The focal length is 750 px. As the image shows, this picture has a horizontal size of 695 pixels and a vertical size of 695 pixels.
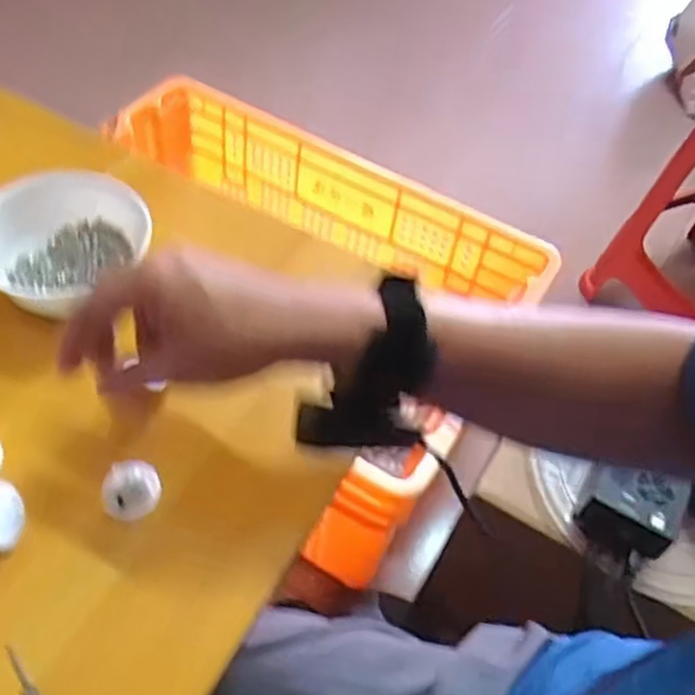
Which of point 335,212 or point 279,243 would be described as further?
point 335,212

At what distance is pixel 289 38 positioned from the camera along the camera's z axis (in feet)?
7.123

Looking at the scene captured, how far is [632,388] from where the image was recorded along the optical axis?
39.9 cm

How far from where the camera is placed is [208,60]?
2.149 m

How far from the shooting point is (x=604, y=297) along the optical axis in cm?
122.2

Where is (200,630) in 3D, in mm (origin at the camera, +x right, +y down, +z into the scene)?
(-80, 153, 400)

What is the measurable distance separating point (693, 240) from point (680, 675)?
1.145 m

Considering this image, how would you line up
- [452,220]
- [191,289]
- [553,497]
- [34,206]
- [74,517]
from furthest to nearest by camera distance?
[452,220]
[553,497]
[34,206]
[74,517]
[191,289]

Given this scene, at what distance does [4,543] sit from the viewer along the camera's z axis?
395 mm

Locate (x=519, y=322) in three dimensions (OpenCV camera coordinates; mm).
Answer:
(91, -13, 404)

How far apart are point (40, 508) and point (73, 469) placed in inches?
1.18

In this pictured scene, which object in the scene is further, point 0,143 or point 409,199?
point 409,199

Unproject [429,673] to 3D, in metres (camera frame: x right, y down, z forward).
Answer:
(0.049, 0.195, 0.447)

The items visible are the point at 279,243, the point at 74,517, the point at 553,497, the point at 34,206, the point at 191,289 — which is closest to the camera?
the point at 191,289

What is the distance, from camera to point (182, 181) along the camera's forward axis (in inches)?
24.54

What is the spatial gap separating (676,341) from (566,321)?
0.058 m

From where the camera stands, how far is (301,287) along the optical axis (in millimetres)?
385

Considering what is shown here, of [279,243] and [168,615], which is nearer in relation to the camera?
[168,615]

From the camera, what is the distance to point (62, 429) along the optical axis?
0.459 metres

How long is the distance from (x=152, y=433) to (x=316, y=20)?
77.34 inches

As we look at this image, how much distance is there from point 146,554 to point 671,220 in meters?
1.143

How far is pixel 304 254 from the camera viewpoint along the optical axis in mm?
599

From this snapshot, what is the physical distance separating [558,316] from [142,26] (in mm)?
1853
